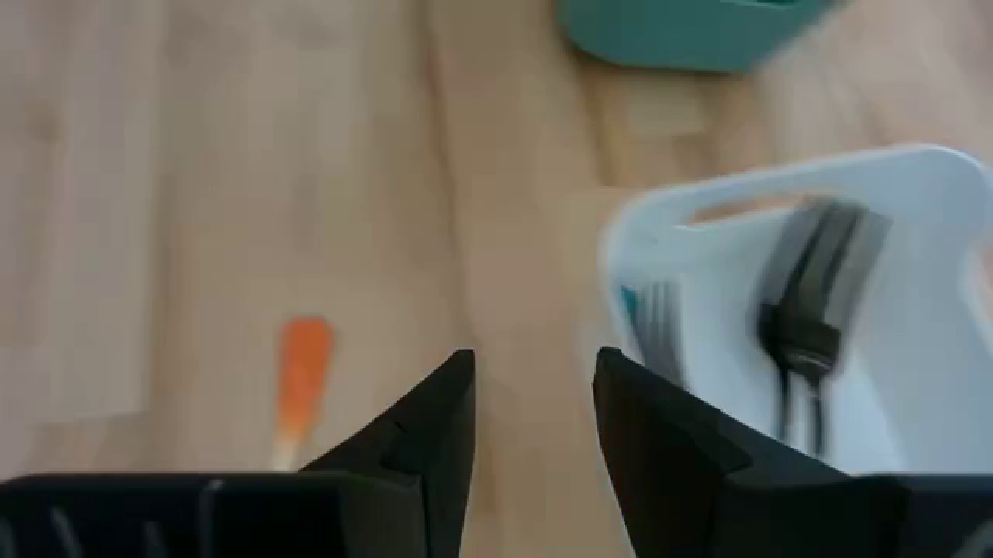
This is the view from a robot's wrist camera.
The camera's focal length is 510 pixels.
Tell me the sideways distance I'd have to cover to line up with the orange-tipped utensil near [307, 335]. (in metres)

left by 0.089

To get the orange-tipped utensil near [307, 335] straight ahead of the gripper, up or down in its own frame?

down

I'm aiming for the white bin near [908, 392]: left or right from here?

right

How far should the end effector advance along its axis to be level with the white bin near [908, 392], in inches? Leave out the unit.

3.4

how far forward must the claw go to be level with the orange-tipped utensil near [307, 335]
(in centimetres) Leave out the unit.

9.6

